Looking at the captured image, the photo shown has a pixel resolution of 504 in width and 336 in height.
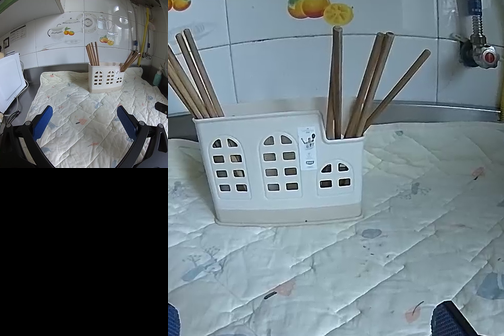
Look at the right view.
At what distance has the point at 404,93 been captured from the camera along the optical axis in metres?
0.507

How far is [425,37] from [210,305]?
47.6cm

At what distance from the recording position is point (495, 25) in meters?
0.446

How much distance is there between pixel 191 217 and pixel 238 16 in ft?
1.065

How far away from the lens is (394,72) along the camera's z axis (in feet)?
1.619

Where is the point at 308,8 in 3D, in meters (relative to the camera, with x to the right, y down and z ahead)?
(-0.036, -0.251, 0.456)

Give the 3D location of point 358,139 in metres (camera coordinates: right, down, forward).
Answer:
(0.025, -0.032, 0.360)

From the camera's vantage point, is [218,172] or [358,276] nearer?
[358,276]

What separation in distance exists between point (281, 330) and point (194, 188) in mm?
326

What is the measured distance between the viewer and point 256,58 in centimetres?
48.9

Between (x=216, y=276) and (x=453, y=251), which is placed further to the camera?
(x=453, y=251)

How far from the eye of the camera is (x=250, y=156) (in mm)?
354

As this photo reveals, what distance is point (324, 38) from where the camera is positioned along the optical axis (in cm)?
47.5

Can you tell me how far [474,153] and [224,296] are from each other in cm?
43.3

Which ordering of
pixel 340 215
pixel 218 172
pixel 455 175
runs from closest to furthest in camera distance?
1. pixel 218 172
2. pixel 340 215
3. pixel 455 175

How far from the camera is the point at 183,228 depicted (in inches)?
15.03

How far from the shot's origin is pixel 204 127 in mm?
340

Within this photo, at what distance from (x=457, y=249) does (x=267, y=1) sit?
0.442m

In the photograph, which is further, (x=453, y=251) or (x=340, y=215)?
(x=340, y=215)

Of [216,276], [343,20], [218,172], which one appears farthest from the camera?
[343,20]

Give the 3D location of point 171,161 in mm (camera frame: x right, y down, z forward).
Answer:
(-291, -19, 519)

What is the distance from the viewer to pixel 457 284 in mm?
286

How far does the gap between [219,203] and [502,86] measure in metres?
0.479
